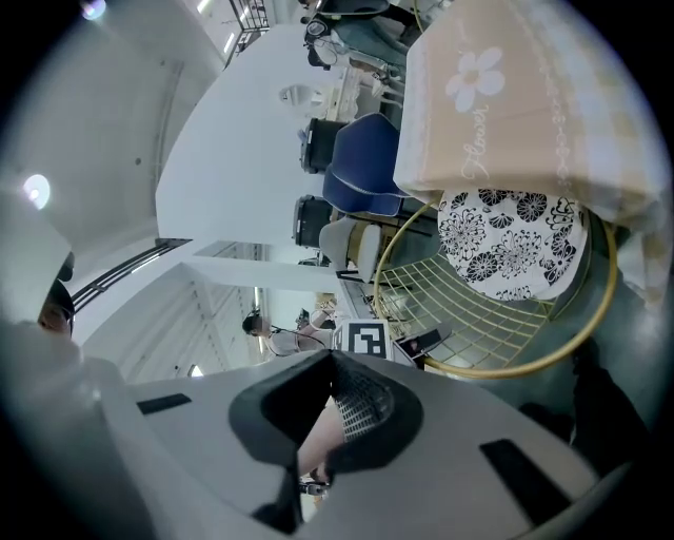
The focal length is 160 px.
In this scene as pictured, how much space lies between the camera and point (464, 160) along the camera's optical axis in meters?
0.205

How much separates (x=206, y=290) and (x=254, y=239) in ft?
4.775

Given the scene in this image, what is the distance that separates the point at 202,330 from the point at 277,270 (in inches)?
84.71

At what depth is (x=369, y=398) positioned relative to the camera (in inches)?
2.66

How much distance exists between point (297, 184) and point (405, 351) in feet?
7.844

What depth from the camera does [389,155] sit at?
704 mm

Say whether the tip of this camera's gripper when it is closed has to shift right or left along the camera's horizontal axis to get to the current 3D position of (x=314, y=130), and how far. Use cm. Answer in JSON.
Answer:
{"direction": "left", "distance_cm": 18.1}

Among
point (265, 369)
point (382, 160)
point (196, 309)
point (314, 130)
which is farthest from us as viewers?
point (196, 309)

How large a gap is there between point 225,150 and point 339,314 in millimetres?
2752

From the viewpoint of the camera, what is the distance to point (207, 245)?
159.1 centimetres

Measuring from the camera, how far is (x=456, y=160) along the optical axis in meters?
0.224

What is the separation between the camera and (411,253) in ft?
4.287

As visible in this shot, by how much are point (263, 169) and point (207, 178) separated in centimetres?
95.6

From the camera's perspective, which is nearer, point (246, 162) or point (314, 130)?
point (314, 130)

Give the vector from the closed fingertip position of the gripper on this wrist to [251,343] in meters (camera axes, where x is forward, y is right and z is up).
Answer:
(4.075, -2.421, -2.004)

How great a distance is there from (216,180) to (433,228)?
289.9 cm

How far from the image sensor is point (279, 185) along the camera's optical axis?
2.052m

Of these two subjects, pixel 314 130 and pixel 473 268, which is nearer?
pixel 473 268

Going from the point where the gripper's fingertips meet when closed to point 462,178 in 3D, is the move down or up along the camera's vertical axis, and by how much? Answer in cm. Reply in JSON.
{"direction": "up", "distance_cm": 23.8}

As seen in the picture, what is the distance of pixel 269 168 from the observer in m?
1.932

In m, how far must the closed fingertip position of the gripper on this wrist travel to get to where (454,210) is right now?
0.505

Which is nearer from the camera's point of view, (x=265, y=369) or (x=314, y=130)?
(x=265, y=369)

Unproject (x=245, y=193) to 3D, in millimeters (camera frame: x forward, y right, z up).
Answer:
(2063, -1311, 1198)

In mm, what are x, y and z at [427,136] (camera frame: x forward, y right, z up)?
(289, 233, 341)

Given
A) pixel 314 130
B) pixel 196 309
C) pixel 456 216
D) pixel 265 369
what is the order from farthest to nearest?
pixel 196 309
pixel 314 130
pixel 456 216
pixel 265 369

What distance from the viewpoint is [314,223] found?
66.93 inches

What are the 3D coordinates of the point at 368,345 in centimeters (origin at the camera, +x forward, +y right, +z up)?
(21.3, 4.9, -10.2)
